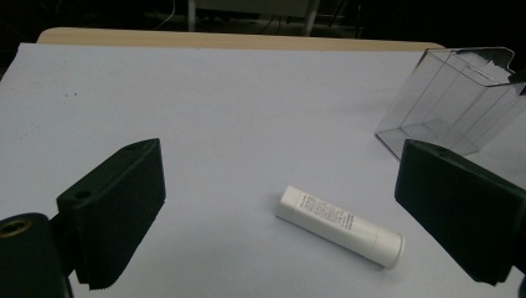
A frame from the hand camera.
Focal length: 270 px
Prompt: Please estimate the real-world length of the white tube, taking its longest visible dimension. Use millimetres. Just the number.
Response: 91

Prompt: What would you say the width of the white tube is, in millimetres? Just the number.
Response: 25

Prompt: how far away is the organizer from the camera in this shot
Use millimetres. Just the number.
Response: 238

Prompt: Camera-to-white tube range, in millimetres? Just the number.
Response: 192

